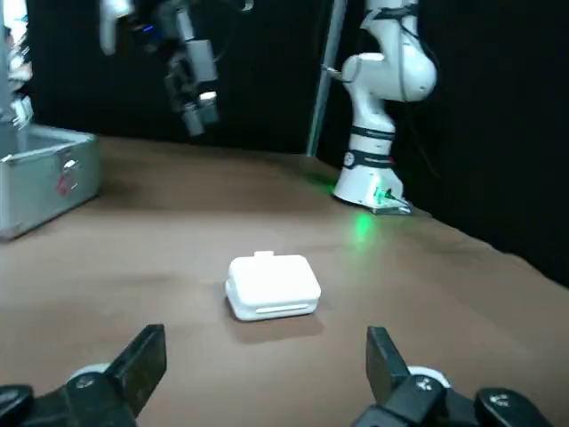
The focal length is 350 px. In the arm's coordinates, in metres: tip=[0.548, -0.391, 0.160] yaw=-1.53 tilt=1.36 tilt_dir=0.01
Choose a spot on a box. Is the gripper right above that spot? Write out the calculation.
Box: at (273, 286)
Where the gripper would land: below the image
Error right in the image: about 0.005 m
Error up in the image: about 0.232 m
Image right, in the arm's axes = (cos(yaw), sin(yaw)) = (cos(-1.53), sin(-1.53)) = (0.041, -0.999)
Image up, in the arm's axes = (-sin(yaw), cos(yaw)) = (0.999, 0.041)
Move = error right * image right + error up * image up = 0.005 * (0.041, -0.999) + 0.232 * (0.999, 0.041) = (0.232, 0.005) m
New position = tip + move = (0.548, -0.391) + (0.232, 0.005) = (0.780, -0.386) m
Length of the move = sqrt(0.232^2 + 0.005^2) = 0.232 m
Lined up (within 0.02 m)? 0.232 >= 0.02, so no
